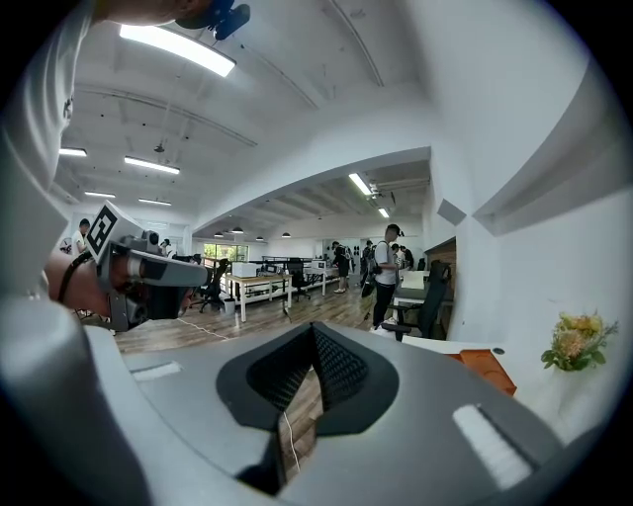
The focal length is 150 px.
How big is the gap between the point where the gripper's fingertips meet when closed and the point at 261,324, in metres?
2.645

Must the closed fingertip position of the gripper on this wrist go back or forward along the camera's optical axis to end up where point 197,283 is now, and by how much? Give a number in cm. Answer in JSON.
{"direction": "forward", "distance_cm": 4.3}

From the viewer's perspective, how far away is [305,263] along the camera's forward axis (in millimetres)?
4584

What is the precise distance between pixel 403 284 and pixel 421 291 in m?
0.359

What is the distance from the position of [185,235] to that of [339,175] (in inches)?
252.25

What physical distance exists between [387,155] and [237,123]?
259.7 cm

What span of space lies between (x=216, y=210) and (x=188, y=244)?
2864mm

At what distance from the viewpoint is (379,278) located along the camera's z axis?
2022mm

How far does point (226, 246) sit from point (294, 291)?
10.124 ft

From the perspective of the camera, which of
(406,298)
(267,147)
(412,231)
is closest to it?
(406,298)

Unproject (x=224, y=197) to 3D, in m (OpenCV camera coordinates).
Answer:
(-2.235, -1.315, 3.212)

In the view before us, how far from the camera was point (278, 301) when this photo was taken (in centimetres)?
348.4

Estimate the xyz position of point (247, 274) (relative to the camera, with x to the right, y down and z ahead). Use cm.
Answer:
(-119.4, 41.1, 248.6)

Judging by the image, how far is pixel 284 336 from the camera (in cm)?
8.7

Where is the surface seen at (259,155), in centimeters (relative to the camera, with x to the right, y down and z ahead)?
(-102.7, -175.2, 238.6)

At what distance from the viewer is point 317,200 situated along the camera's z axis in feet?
15.461

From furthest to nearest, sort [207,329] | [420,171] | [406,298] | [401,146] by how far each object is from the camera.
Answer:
[420,171], [207,329], [406,298], [401,146]

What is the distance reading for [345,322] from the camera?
2506 millimetres

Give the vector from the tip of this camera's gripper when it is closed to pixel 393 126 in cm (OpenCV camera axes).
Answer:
(76.0, -126.0, 100.5)

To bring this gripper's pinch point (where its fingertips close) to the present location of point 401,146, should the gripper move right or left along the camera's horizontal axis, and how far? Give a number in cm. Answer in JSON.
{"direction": "right", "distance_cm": 78.1}

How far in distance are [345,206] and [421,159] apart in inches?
153.37

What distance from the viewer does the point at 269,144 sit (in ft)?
7.325

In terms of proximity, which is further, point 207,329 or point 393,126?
point 207,329

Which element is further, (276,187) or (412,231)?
(412,231)

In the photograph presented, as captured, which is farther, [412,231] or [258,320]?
[412,231]

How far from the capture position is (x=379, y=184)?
3.044 metres

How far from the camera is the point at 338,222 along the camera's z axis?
5.091 metres
